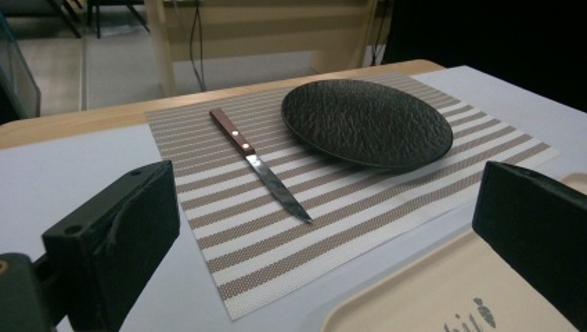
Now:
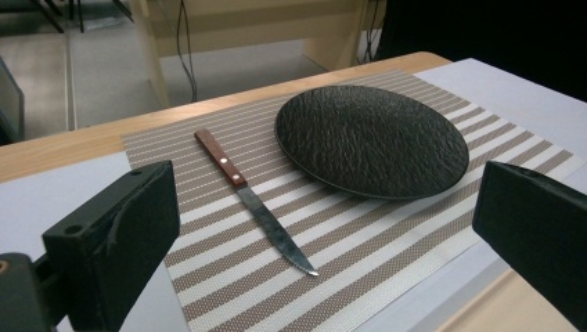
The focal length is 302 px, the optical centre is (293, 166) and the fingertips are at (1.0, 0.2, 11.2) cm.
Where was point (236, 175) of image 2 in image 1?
[246, 144]
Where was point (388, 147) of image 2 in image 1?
[381, 130]
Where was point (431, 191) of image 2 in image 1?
[416, 163]
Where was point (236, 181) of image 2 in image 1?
[245, 149]
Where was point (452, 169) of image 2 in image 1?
[437, 148]
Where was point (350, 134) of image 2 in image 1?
[349, 119]
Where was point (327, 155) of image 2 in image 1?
[327, 134]
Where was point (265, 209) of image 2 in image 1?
[270, 172]
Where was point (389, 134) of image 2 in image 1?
[383, 121]
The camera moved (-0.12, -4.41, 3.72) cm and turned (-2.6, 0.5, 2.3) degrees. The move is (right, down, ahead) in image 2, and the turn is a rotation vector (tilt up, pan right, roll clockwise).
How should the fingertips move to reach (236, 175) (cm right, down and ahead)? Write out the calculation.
Same point in image 1: (246, 144)
Lens distortion: small
Without the rotation = (246, 144) rotated by (2.6, -0.5, -2.3) degrees = (242, 132)
Parallax in y = 132 − 175 = -43 px
Pixels from centre = 132 − 166 = -34 px
Depth = (focal length × move down − pixels from centre × move ahead) / parallax = (302 × (-4.41) − (-34) × 3.72) / (-43) = (-1331.82 − (-126.48)) / (-43) = -1205.34 / (-43) = 28.0 cm
Right of the camera = (x − centre x) × depth / focal length = (236 − 293) × 28.0 / 302 = -5.3 cm
Down from the camera = (y − centre y) × depth / focal length = (175 − 166) × 28.0 / 302 = 0.8 cm
Offset = (right, down, depth) − fingertips = (-5.3, 0.8, 28.0) − (1.0, 0.2, 11.2) = (-6.3, 0.6, 16.8) cm
Would the fingertips close on that exact spot? no
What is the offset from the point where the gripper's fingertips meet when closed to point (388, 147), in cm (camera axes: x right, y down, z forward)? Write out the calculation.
Same point in image 1: (381, 130)
Lens distortion: small
Without the rotation = (381, 130) rotated by (2.6, -0.5, -2.3) degrees = (377, 113)
Parallax in y = 113 − 147 = -34 px
Pixels from centre = 113 − 166 = -53 px
Depth = (focal length × move down − pixels from centre × move ahead) / parallax = (302 × (-4.41) − (-53) × 3.72) / (-34) = (-1331.82 − (-197.16)) / (-34) = -1134.66 / (-34) = 33.4 cm
Right of the camera = (x − centre x) × depth / focal length = (388 − 293) × 33.4 / 302 = 10.5 cm
Down from the camera = (y − centre y) × depth / focal length = (147 − 166) × 33.4 / 302 = -2.1 cm
Offset = (right, down, depth) − fingertips = (10.5, -2.1, 33.4) − (1.0, 0.2, 11.2) = (9.5, -2.3, 22.2) cm
Would the fingertips close on that exact spot? no
